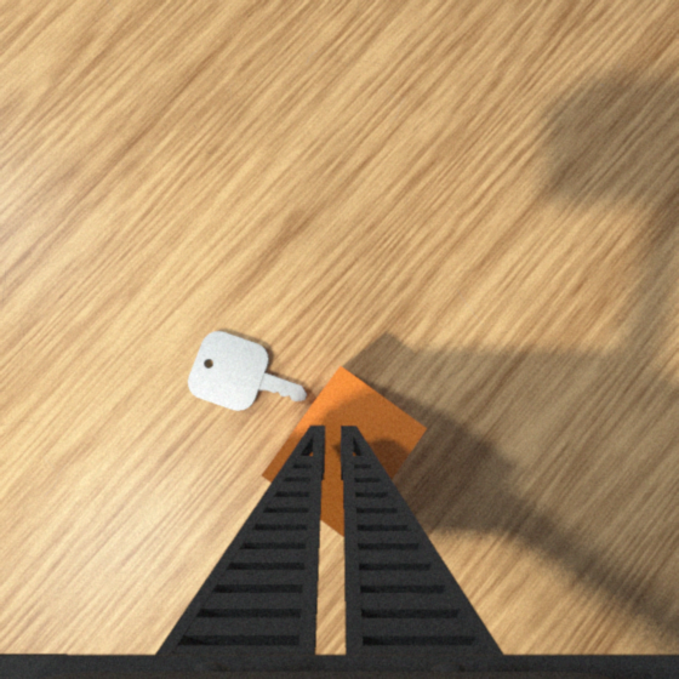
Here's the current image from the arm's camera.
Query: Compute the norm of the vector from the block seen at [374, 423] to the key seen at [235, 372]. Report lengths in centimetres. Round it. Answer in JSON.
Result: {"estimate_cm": 6}
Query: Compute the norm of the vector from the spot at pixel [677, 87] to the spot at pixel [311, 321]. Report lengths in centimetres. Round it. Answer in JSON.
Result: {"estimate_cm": 19}
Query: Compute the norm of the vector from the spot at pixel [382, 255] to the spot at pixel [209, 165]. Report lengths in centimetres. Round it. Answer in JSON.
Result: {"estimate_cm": 8}
